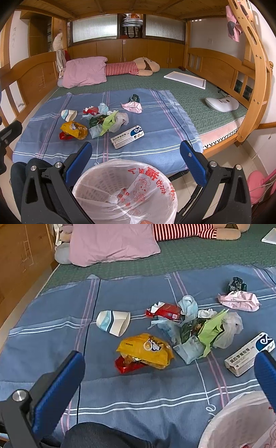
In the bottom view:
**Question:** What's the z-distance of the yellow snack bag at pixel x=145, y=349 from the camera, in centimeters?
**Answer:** 44.6

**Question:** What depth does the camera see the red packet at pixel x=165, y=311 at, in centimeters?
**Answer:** 59.7

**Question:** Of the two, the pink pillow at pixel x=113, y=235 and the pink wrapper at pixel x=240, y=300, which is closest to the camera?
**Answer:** pink wrapper

